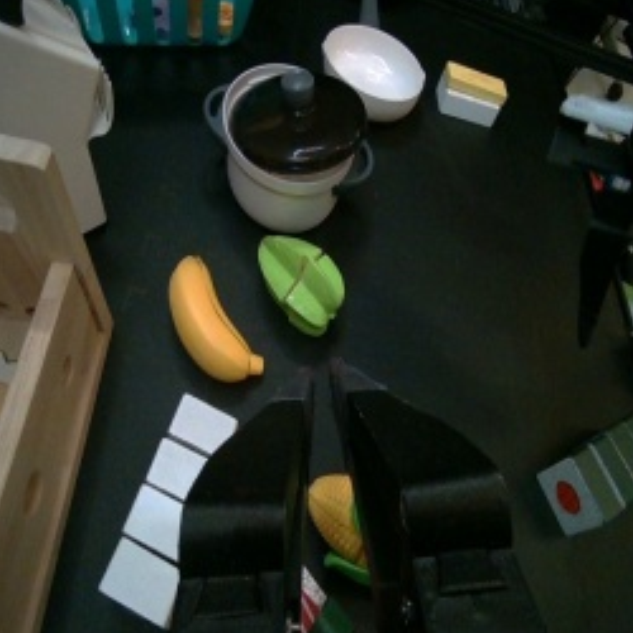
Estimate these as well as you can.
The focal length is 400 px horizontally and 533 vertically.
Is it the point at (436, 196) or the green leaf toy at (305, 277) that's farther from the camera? point at (436, 196)
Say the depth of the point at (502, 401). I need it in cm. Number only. 38.0
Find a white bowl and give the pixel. (373, 64)
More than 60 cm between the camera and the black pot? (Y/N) N
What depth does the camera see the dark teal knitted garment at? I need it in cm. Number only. Not in this picture
